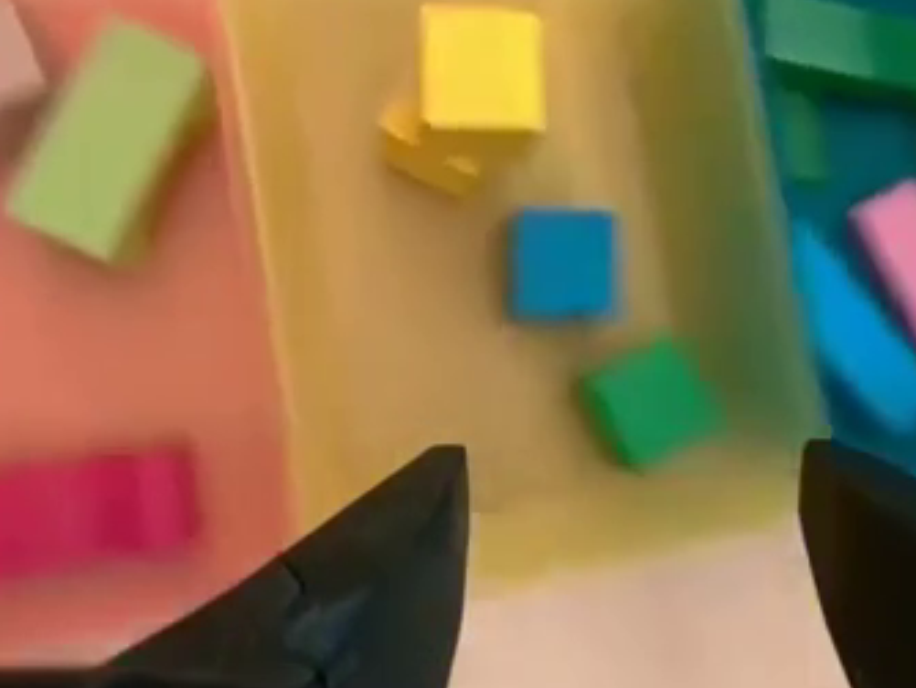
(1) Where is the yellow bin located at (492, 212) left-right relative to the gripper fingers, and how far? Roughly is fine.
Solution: left: 1 inch
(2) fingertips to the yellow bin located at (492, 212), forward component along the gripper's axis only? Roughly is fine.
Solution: 7 inches
